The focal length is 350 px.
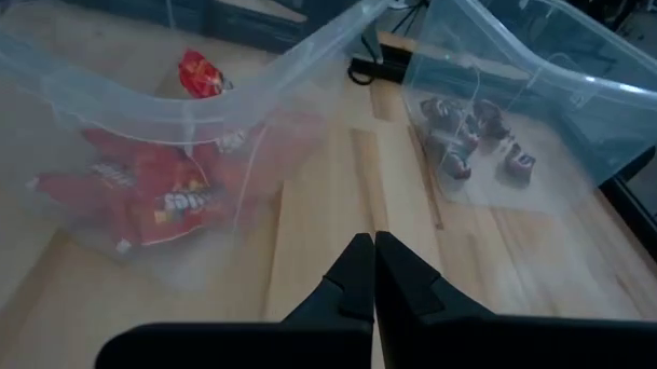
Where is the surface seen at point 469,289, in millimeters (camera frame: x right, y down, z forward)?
(111, 83, 273)

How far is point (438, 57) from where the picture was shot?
36.9cm

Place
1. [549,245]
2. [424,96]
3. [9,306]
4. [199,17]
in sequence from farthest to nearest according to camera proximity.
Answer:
[199,17], [424,96], [549,245], [9,306]

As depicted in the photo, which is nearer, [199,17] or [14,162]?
[14,162]

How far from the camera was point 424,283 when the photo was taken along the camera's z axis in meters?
0.071

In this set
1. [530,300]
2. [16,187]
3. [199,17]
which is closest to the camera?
[16,187]

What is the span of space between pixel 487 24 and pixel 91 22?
42.4 cm

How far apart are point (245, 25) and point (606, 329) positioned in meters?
0.481

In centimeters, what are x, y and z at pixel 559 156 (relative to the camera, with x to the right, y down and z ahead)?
(19.9, -2.4, 30.0)

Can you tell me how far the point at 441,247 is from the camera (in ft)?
0.971

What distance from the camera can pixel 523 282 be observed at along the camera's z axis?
29.2cm

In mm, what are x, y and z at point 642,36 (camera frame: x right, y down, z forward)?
(3953, -1867, 4374)

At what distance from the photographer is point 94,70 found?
13.57 inches

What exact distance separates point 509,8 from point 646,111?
239 millimetres

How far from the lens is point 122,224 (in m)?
0.229

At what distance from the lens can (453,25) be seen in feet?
1.092

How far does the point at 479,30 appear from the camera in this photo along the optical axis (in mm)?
283

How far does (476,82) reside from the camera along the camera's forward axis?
0.965 ft

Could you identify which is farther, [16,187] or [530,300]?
[530,300]

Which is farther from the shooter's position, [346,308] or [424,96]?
[424,96]

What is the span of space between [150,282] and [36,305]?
57 millimetres

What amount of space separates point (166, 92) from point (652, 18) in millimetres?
6266

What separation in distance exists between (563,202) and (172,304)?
1.209 ft
